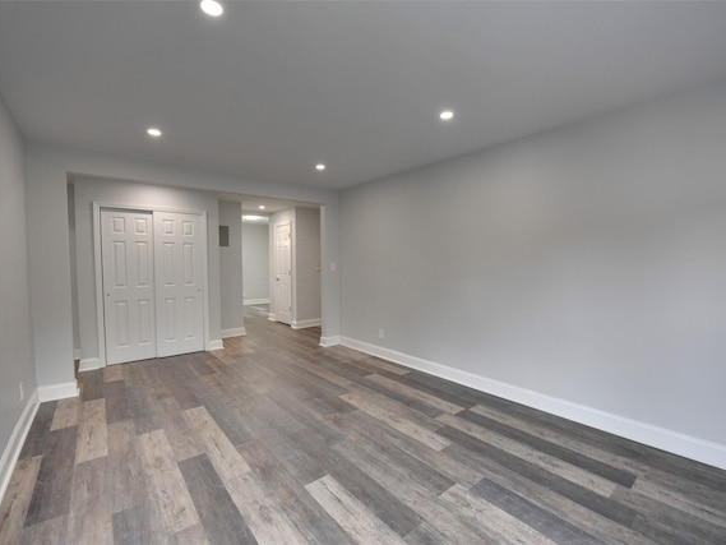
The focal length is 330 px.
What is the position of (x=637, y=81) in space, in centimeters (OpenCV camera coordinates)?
(182, -127, 225)

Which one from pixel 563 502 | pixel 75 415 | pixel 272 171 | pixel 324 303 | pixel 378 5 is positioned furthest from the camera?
pixel 324 303

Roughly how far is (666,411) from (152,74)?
424 cm

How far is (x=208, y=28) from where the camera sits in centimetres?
170

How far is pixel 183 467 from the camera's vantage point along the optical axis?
87.2 inches

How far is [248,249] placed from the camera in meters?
9.98

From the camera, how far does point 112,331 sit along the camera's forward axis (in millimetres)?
4246

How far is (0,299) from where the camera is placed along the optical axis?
85.2 inches

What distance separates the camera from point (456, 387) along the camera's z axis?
367 centimetres

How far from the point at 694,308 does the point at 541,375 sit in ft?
4.06

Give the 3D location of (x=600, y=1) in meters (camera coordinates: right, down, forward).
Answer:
(1.10, -1.25, 1.57)

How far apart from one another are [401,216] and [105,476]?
380 centimetres

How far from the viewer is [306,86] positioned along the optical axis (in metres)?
2.26

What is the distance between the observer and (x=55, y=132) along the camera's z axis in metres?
2.98

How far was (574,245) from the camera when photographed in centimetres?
293

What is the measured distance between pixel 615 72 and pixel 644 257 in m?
1.34

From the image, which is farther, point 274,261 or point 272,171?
point 274,261

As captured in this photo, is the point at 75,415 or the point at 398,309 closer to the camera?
the point at 75,415

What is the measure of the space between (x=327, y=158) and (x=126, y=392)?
3.29 m

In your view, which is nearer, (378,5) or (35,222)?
(378,5)

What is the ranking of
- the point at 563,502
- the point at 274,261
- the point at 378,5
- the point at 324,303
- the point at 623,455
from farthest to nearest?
the point at 274,261
the point at 324,303
the point at 623,455
the point at 563,502
the point at 378,5

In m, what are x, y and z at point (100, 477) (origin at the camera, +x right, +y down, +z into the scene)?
(-1.67, 1.30, 2.10)

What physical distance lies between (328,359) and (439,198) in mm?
2611
